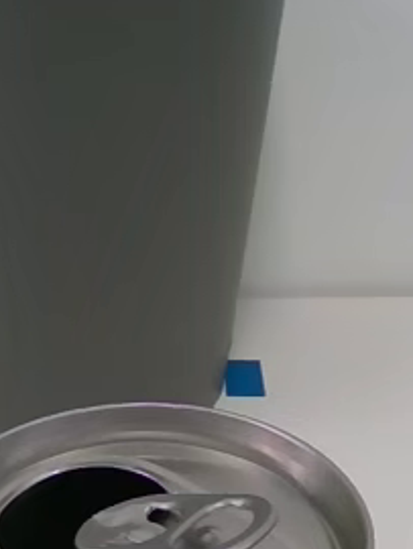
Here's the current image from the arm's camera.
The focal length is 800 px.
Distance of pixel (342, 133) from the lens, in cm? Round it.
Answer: 47 centimetres
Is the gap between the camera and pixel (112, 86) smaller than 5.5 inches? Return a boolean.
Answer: false
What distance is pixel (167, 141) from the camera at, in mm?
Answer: 287 millimetres
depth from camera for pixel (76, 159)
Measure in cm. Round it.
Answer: 28 centimetres
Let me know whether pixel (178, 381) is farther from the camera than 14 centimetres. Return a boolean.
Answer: true
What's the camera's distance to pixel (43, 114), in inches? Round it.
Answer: 10 inches
